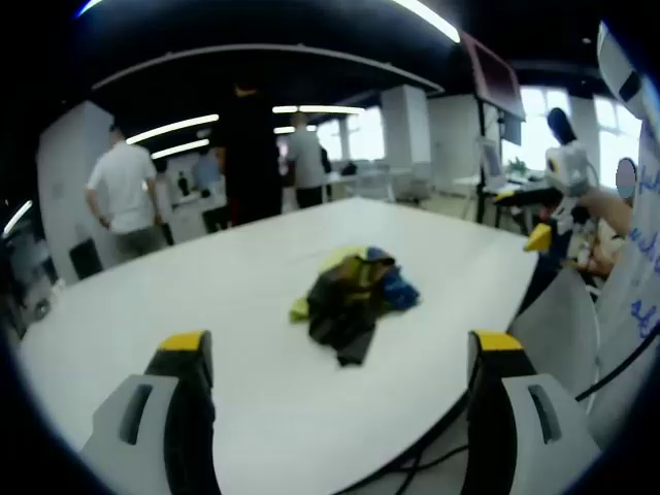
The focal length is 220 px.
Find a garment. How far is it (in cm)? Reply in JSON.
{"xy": [354, 296], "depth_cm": 39.8}
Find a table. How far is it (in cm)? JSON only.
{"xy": [248, 278], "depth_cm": 58.3}
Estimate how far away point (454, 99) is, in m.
3.624
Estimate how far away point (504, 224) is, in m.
2.147
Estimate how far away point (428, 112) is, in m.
4.200
